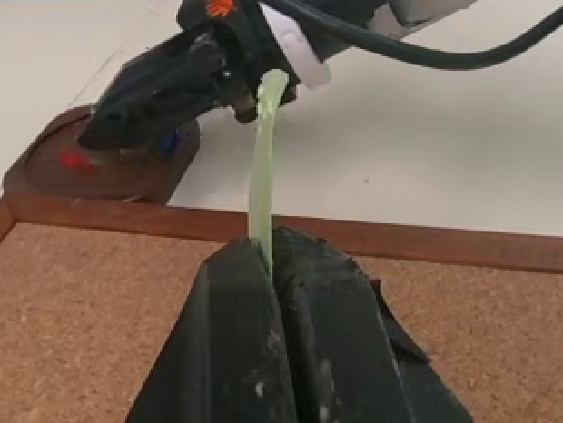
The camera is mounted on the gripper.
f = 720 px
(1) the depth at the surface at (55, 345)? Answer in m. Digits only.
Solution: 0.257
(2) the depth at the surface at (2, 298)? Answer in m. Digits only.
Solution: 0.280
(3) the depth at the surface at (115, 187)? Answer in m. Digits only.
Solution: 0.337
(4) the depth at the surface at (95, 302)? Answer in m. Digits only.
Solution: 0.274
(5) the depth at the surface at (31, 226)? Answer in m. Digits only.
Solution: 0.318
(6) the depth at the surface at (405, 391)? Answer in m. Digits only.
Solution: 0.067
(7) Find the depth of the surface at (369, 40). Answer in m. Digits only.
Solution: 0.267
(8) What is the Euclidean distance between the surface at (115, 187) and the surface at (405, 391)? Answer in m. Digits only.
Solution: 0.286
